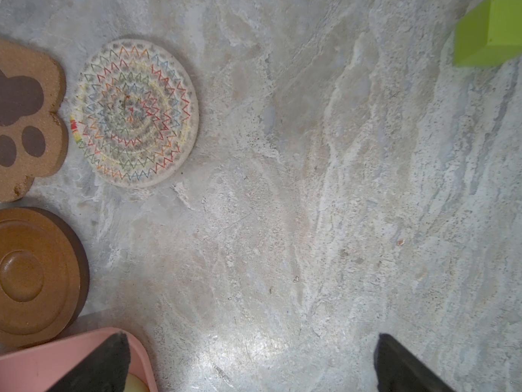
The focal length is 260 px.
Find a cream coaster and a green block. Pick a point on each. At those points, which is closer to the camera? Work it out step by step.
Cream coaster: at (134, 112), depth: about 20.8 cm
Green block: at (498, 29), depth: about 16.2 cm
Comparison: 16.2 < 20.8
Closer: green block
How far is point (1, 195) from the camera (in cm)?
21.8
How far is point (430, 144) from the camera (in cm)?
19.7
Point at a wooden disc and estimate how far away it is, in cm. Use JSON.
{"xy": [20, 274], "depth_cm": 22.3}
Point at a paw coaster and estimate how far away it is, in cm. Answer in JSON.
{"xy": [1, 116], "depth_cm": 21.6}
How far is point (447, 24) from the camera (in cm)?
19.2
